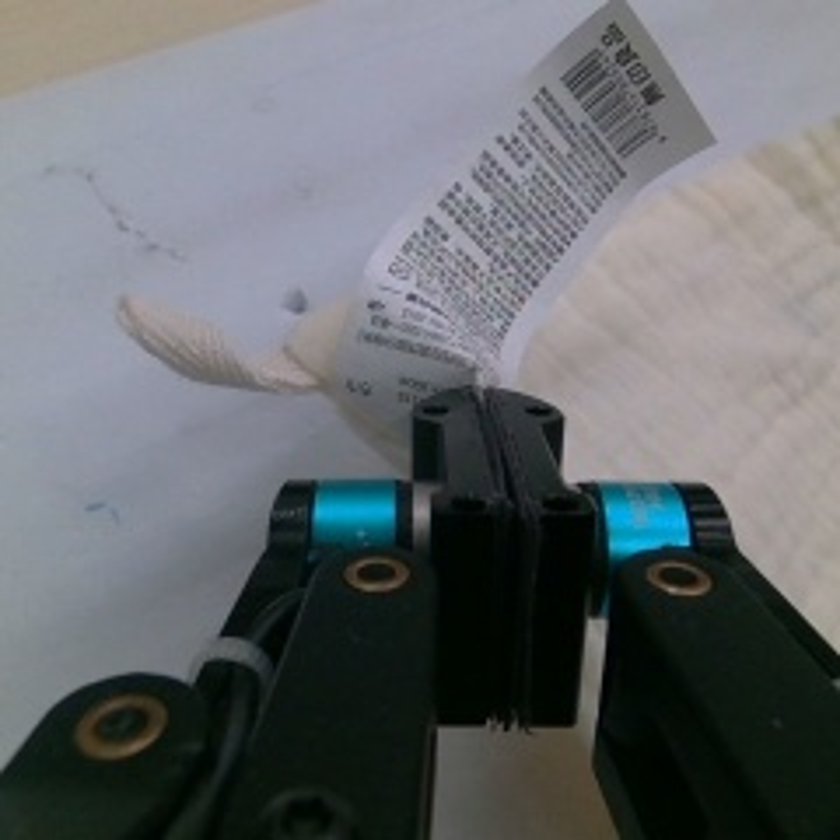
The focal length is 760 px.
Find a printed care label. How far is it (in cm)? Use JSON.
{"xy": [474, 260], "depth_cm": 13.8}
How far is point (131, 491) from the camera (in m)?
0.137
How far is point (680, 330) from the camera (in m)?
0.168
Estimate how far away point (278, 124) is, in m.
0.190
